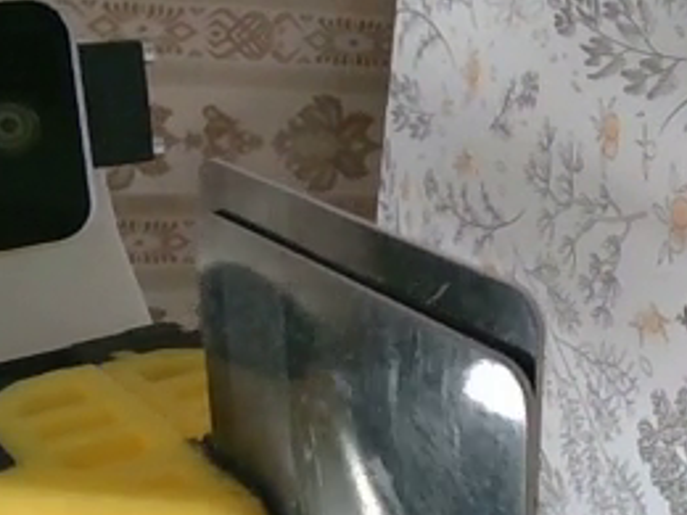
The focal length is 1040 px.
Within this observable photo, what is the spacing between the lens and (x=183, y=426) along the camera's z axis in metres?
0.132

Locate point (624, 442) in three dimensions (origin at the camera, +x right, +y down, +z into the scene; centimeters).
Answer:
(10.9, 7.2, 38.9)

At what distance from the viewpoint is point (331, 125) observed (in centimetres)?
71.5

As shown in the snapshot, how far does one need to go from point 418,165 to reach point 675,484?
28.8 cm

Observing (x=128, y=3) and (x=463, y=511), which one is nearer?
(x=463, y=511)

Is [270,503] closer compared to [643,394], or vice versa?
[270,503]

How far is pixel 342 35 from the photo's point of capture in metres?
0.695

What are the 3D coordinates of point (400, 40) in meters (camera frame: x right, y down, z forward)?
(0.035, -0.130, 0.625)

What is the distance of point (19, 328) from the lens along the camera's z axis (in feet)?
0.601

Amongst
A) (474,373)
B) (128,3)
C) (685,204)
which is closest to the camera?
(474,373)

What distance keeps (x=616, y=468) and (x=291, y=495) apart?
0.315 meters

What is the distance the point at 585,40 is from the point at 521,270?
0.113 meters

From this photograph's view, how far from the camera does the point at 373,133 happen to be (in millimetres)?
725

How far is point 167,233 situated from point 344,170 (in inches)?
5.02

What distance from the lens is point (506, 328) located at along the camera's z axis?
75 mm

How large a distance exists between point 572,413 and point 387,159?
265 mm

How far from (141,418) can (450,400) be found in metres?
0.065

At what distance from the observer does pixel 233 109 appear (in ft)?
2.275

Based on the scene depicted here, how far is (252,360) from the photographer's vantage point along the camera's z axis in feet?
0.364

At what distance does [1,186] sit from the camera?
0.179 meters

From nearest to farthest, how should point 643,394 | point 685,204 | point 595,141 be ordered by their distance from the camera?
point 685,204, point 643,394, point 595,141

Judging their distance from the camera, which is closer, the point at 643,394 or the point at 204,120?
the point at 643,394

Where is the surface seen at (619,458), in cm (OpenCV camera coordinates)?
(10.8, 7.9, 39.3)
